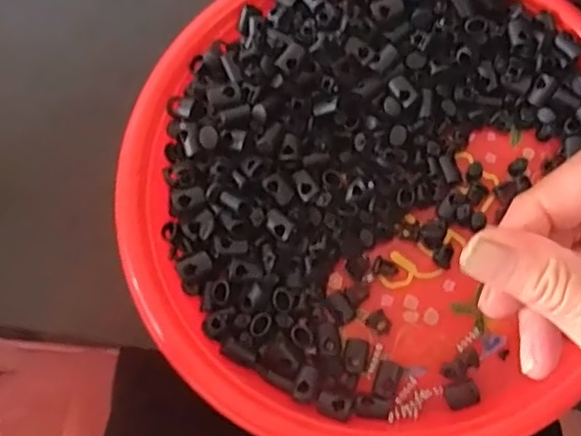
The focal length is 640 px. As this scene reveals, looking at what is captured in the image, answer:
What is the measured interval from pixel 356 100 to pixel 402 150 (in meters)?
0.032

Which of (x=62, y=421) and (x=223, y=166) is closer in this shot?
(x=223, y=166)

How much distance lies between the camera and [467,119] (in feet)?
0.994

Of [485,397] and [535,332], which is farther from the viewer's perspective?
[485,397]

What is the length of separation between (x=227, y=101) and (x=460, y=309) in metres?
0.143

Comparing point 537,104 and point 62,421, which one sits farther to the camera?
point 62,421

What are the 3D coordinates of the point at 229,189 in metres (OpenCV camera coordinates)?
(-0.027, -0.013, 0.303)

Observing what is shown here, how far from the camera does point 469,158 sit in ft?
0.996

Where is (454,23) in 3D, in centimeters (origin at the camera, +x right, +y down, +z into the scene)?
(7.8, -9.4, 29.9)

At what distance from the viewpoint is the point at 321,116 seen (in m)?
0.305

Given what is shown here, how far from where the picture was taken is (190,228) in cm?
30.3

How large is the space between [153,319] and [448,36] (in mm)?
185

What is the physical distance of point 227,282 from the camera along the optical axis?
29.2cm

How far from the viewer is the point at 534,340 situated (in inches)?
7.91

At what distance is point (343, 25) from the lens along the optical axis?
30.0cm

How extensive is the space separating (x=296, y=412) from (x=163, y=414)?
10.64 inches

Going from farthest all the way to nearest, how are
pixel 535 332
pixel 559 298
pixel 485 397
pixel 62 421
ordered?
pixel 62 421
pixel 485 397
pixel 535 332
pixel 559 298

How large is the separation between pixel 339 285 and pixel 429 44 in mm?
122

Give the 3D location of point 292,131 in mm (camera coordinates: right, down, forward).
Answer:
(2, -40, 302)

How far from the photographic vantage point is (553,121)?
29.1cm

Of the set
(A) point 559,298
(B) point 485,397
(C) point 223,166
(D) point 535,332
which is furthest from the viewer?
(C) point 223,166

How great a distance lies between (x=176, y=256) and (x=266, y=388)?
0.072 meters

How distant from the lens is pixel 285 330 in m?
0.288
